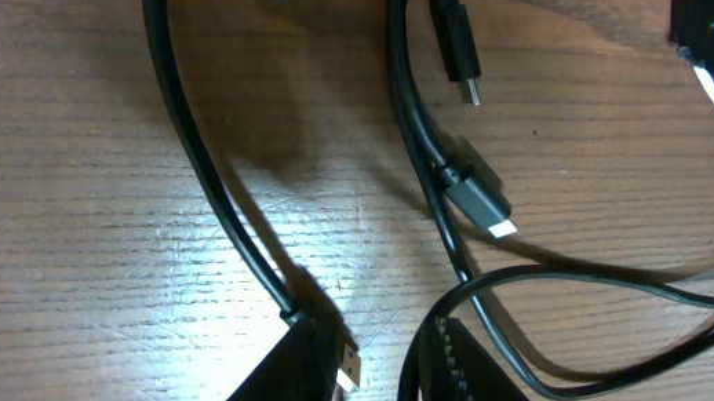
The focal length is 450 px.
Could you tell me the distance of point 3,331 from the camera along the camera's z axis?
127mm

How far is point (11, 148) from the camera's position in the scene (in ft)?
0.361

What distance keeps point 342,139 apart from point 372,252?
0.037 meters

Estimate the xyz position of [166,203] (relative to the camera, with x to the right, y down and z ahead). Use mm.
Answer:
(-50, 1, 121)

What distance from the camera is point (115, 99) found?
0.110 meters

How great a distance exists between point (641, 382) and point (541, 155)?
0.117 meters

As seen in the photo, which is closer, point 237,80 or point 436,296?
point 237,80

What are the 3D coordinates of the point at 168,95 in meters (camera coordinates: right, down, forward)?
(-0.045, -0.025, 0.109)

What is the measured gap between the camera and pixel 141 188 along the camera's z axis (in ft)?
0.389

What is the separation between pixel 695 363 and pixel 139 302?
217 millimetres

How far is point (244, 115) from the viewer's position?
11.6 cm

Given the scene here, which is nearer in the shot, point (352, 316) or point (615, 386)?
point (352, 316)

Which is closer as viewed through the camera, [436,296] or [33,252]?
[33,252]

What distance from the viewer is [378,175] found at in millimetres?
129

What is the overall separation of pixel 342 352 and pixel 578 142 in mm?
99

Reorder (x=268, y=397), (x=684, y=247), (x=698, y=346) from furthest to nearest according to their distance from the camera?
(x=698, y=346) → (x=684, y=247) → (x=268, y=397)

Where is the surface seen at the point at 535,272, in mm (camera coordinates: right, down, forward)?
(60, 24, 149)

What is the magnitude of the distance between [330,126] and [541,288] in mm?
94

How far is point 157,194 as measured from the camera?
120mm

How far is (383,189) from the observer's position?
0.130 m

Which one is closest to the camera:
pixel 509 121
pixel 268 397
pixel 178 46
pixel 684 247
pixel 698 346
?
pixel 268 397

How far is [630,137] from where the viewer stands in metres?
0.138

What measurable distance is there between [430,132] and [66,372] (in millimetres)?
125
